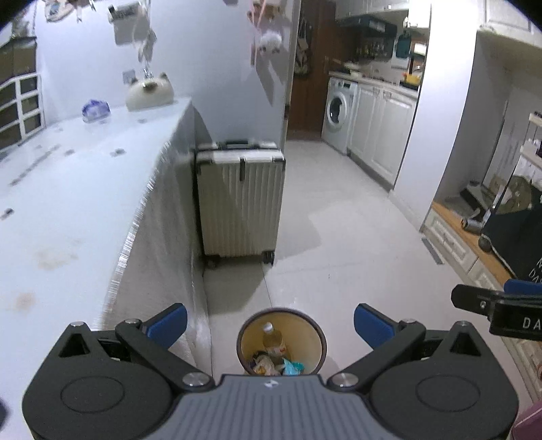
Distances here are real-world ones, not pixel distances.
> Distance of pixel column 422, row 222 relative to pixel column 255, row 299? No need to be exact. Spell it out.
Four feet
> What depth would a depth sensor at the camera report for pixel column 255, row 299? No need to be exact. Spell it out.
Four feet
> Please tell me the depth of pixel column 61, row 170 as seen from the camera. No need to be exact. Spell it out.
One foot
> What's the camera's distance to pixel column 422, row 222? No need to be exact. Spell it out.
Five feet
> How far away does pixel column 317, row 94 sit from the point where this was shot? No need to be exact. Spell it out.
Nine feet
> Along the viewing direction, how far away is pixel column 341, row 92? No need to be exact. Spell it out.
Eight feet
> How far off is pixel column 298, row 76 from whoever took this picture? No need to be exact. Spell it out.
Eight feet
